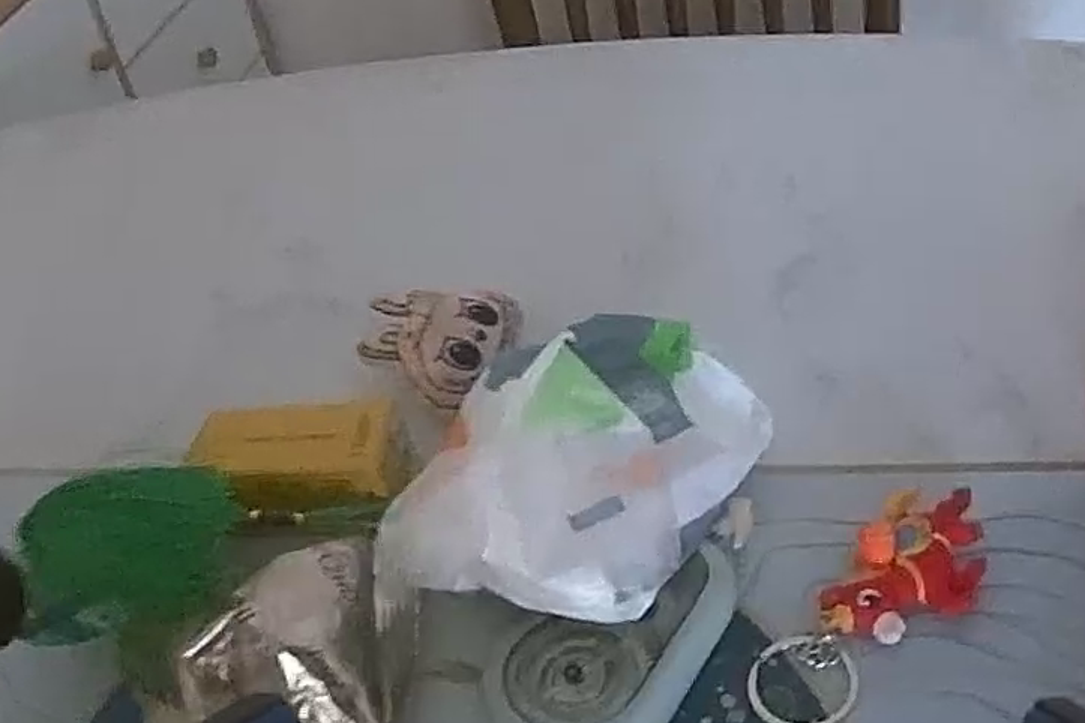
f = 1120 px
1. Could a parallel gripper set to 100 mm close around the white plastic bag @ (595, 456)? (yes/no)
Yes
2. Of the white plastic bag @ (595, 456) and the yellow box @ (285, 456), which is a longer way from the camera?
yellow box
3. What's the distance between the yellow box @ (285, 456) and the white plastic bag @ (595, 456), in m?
0.118
